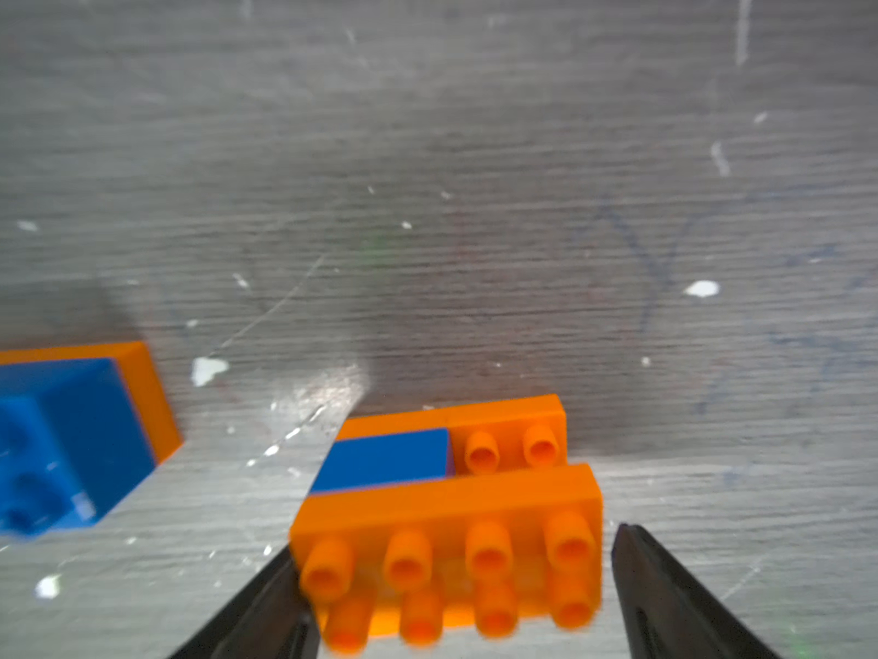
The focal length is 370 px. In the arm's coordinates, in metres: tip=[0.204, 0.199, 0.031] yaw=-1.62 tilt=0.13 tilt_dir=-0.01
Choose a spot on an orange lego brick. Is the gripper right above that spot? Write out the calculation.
Orange lego brick: pixel (132, 358)
Going straight down, the gripper lands at: (488, 542)
Offset right in the picture ≈ -0.091 m
Offset up in the picture ≈ 0.042 m
Picture right, in the arm's axes = (cos(yaw), sin(yaw)) = (cos(-1.62), sin(-1.62)) = (-0.049, -0.999)
Picture up, in the arm's axes = (-sin(yaw), cos(yaw)) = (0.999, -0.049)
Move = offset right × picture right + offset up × picture up = -0.091 × (-0.049, -0.999) + 0.042 × (0.999, -0.049) = (0.046, 0.089) m
New position = tip + move = (0.204, 0.199) + (0.046, 0.089) = (0.250, 0.288) m
Length of the move = √(0.046² + 0.089²) = 0.100 m
Lined up (within 0.02 m)? 0.100 ≥ 0.02, so no
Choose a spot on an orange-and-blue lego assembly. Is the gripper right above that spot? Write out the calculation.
Orange-and-blue lego assembly: pixel (476, 547)
Going straight down, the gripper lands at: (488, 542)
Offset right in the picture ≈ -0.002 m
Offset up in the picture ≈ 0.020 m
Picture right, in the arm's axes = (cos(yaw), sin(yaw)) = (cos(-1.62), sin(-1.62)) = (-0.049, -0.999)
Picture up, in the arm's axes = (-sin(yaw), cos(yaw)) = (0.999, -0.049)
Move = offset right × picture right + offset up × picture up = -0.002 × (-0.049, -0.999) + 0.020 × (0.999, -0.049) = (0.020, 0.001) m
New position = tip + move = (0.204, 0.199) + (0.020, 0.001) = (0.224, 0.200) m
Length of the move = √(0.020² + 0.001²) = 0.02002 m
Lined up (within 0.02 m)? 0.02002 ≥ 0.02, so no
